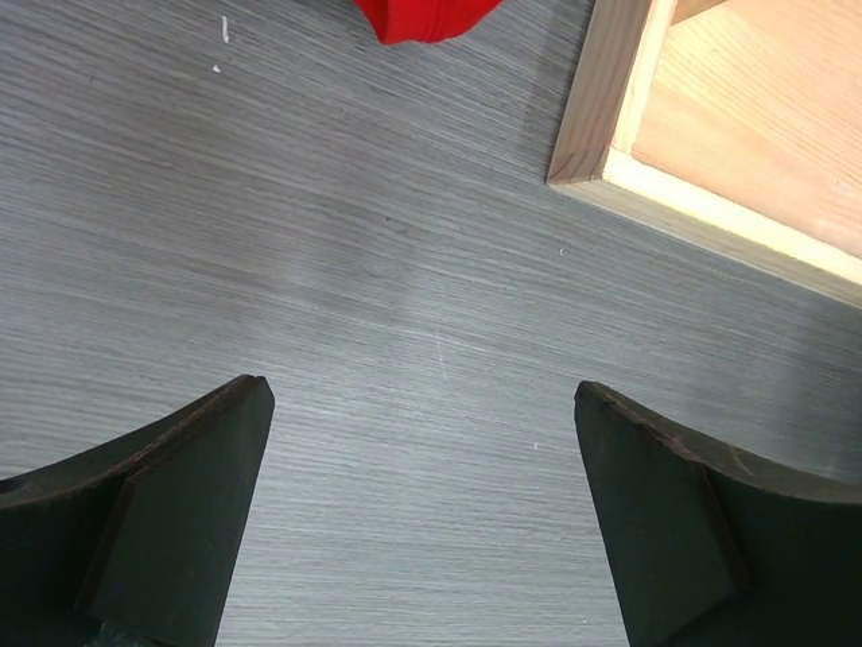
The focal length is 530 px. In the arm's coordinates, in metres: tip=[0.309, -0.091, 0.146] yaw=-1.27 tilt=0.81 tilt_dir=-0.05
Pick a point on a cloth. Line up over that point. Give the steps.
Cloth: at (426, 20)
Spot straight below the gripper: (333, 330)
Offset right in the image ~ 0.027 m
Offset up in the image ~ 0.132 m
Image right, in the arm's axes = (cos(yaw), sin(yaw)) = (cos(-1.27), sin(-1.27)) = (0.296, -0.955)
Image up, in the arm's axes = (-sin(yaw), cos(yaw)) = (0.955, 0.296)
Move = offset right * image right + offset up * image up = 0.027 * (0.296, -0.955) + 0.132 * (0.955, 0.296) = (0.134, 0.013) m
New position = tip + move = (0.309, -0.091) + (0.134, 0.013) = (0.443, -0.078) m
Length of the move = sqrt(0.134**2 + 0.013**2) = 0.135 m
Already lined up (within 0.02 m)? 0.135 >= 0.02, so no
